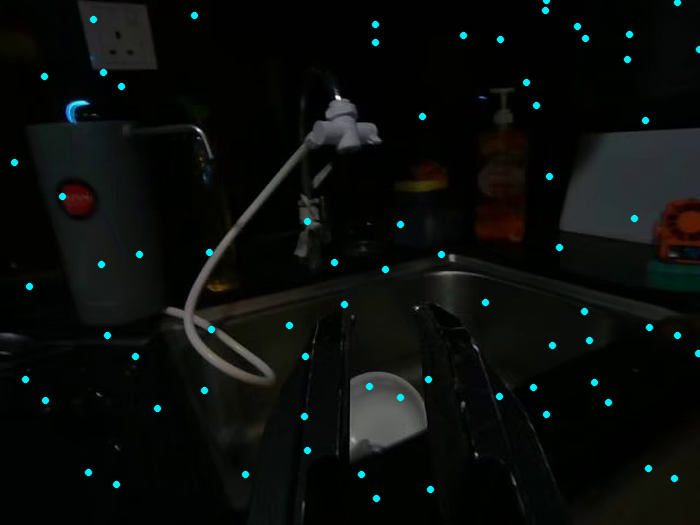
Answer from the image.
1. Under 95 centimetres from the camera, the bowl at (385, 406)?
yes
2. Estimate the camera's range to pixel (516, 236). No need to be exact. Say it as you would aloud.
seventy-nine centimetres
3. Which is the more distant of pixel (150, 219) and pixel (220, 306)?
pixel (220, 306)
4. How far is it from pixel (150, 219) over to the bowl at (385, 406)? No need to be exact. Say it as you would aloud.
thirty-nine centimetres
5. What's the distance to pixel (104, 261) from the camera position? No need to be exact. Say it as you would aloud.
fifty-one centimetres
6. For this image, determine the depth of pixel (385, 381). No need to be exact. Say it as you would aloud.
sixty centimetres
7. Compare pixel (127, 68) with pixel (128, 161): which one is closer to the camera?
pixel (128, 161)
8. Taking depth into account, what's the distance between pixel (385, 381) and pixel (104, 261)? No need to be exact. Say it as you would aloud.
thirty-eight centimetres
